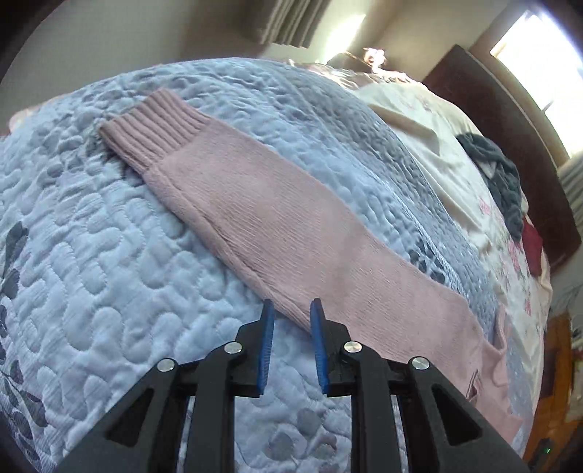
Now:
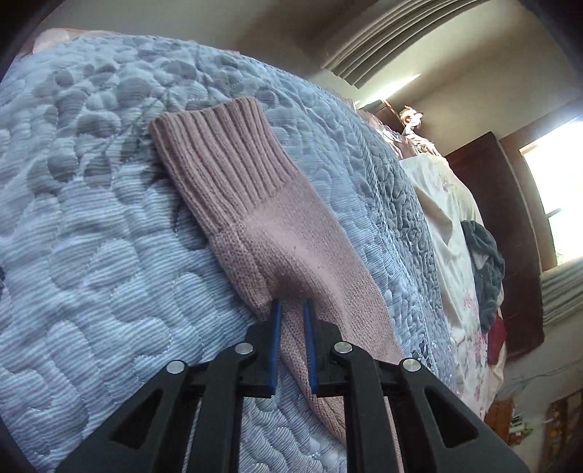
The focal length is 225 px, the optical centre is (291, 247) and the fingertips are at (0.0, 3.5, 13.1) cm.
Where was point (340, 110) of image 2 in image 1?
[255, 66]
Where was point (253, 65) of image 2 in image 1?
[169, 68]
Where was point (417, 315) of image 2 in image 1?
[400, 212]
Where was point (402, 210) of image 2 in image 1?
[353, 123]
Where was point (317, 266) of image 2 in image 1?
[240, 173]
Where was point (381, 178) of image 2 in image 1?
[314, 102]
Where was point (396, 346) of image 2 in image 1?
[380, 246]
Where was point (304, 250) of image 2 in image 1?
[225, 166]
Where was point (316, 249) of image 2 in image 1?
[237, 163]
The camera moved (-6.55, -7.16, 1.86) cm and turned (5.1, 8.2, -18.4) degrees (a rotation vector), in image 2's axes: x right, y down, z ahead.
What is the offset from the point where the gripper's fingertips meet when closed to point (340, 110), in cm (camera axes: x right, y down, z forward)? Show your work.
Match in image 1: (255, 66)
Lens distortion: large, but it has little effect on this depth
Without the rotation = (255, 66) rotated by (-5.1, -8.2, 18.4) degrees = (279, 88)
Disparity in x = 279 - 340 = -61 px
Pixels from centre = 279 - 291 = -12 px
Depth = (focal length * move right - pixels from centre * move ahead) / disparity = (225 * (-6.55) - (-12) * 1.86) / (-61) = (-1473.75 - (-22.32)) / (-61) = -1451.43 / (-61) = 23.8 cm
Right of the camera ≈ 6.1 cm
Down from the camera ≈ -17.1 cm
Offset = (right, down, depth) - fingertips = (6.1, -17.1, 23.8) - (0.0, 3.5, 13.1) = (6.1, -20.6, 10.7) cm
Would closing now pinch that exact spot? no
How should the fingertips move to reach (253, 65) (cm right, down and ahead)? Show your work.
Match in image 1: (169, 68)
Lens distortion: too large to triangulate
Depth ≈ 15.8 cm
Right of the camera ≈ -3.6 cm
Down from the camera ≈ -17.3 cm
Offset = (right, down, depth) - fingertips = (-3.6, -17.3, 15.8) - (0.0, 3.5, 13.1) = (-3.6, -20.8, 2.7) cm
Would closing now pinch that exact spot? no
